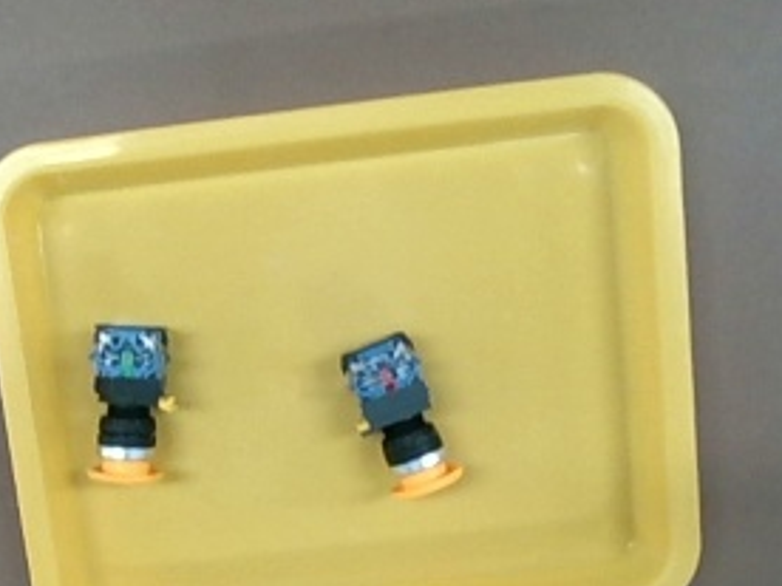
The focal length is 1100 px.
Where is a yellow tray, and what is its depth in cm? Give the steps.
Location: (494, 222)
Opposite edges: (6, 416), (690, 337)
Span in the image = √((690 − 6)² + (416 − 337)²) = 689 px
Physical span ≈ 33.6 cm
Depth = focal length × physical span ÷ span in the image = 1100 × 33.6 ÷ 689 = 53.6 cm
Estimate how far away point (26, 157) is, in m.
0.517
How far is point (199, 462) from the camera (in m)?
0.569
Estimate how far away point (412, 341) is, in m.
0.555
